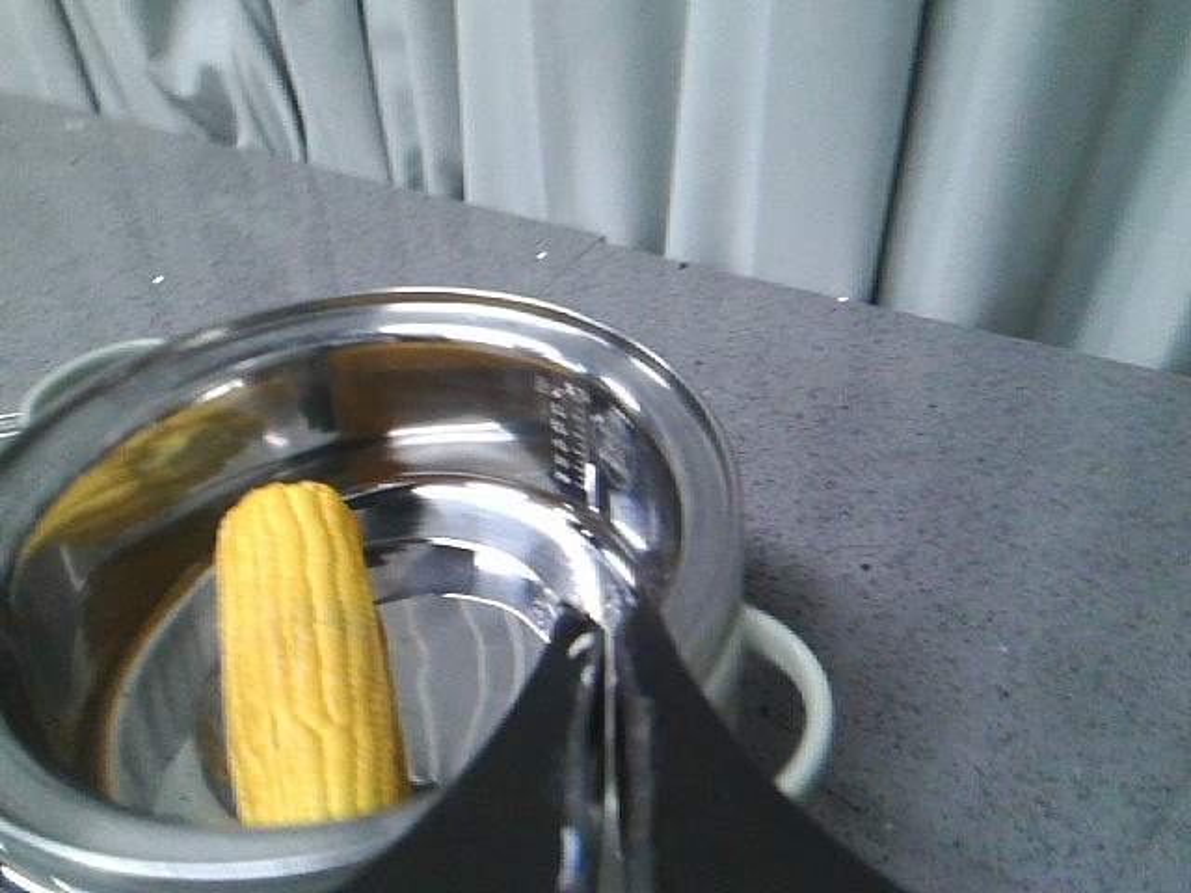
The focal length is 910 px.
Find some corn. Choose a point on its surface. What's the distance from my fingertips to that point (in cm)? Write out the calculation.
Where the fingertips would meet: at (608, 674), depth ≈ 11.7 cm
Corn: at (317, 754), depth ≈ 25.2 cm
Forward = object depth - fingertip depth = 25.2 - 11.7 = 13.5 cm
Right of the fingertips ≈ -7.9 cm
Down from the fingertips ≈ 5.8 cm
Distance = sqrt(forward^2 + right^2 + down^2) = sqrt(13.5^2 + (-7.9)^2 + 5.8^2) = 16.7 cm
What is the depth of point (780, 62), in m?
0.535
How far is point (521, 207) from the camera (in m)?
0.715
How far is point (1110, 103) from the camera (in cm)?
51.7
